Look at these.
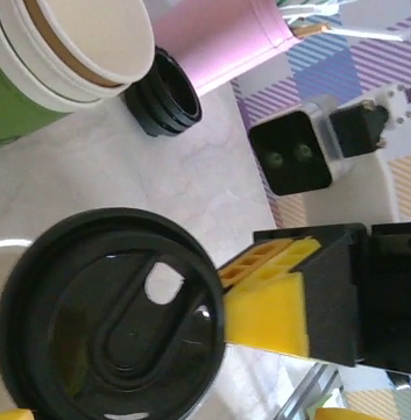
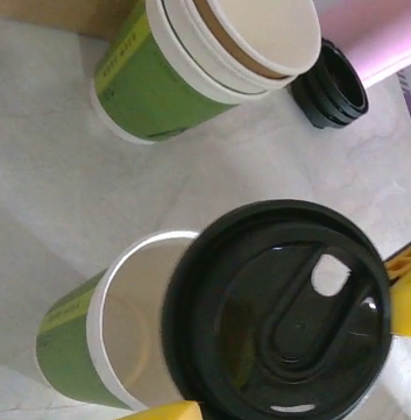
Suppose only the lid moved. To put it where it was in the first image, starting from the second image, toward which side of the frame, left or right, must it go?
left
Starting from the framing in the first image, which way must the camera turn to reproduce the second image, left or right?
left
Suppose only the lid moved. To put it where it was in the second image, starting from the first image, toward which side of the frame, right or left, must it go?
right
